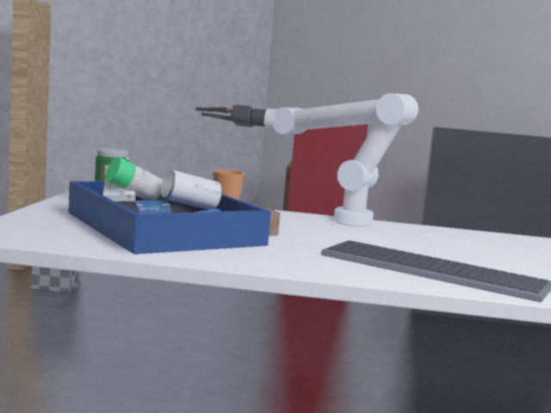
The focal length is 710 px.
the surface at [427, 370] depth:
276 cm
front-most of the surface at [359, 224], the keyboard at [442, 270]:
the keyboard at [442, 270]
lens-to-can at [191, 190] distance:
154 cm
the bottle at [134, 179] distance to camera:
155 cm
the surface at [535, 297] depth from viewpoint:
125 cm
